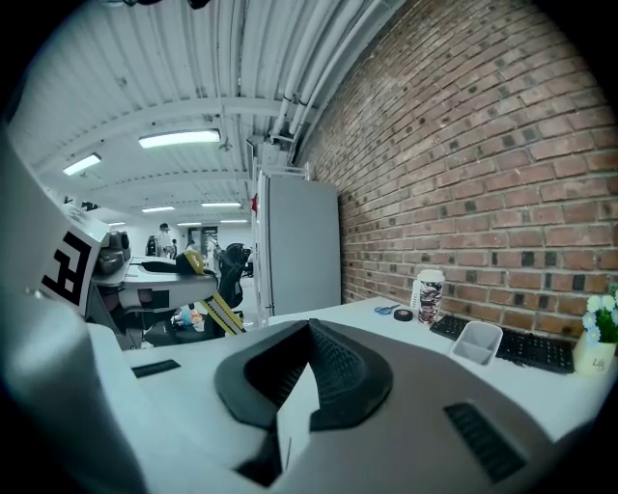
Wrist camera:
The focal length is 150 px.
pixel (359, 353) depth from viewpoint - 6.1 cm.
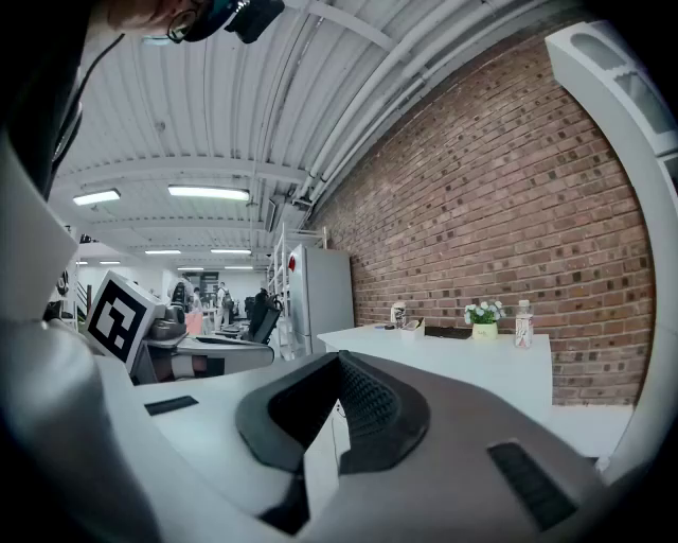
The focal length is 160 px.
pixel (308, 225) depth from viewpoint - 307.5 cm.
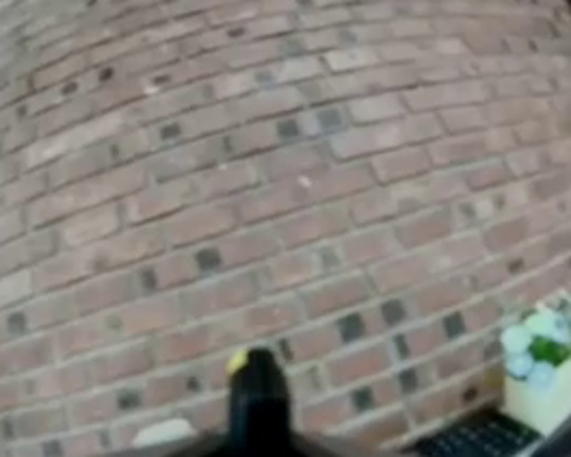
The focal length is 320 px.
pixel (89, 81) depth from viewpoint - 54.4 cm.
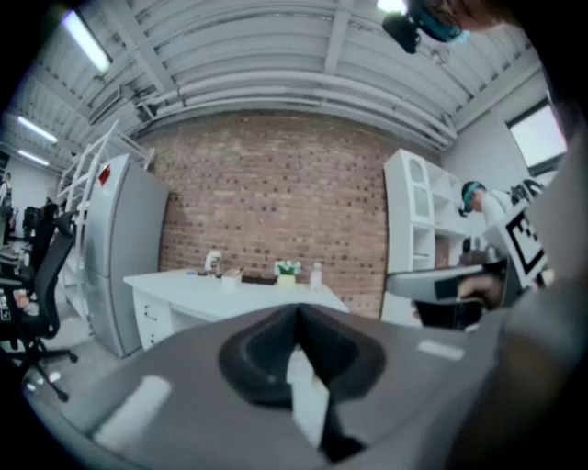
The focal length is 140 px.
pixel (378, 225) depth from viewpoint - 113.5 cm.
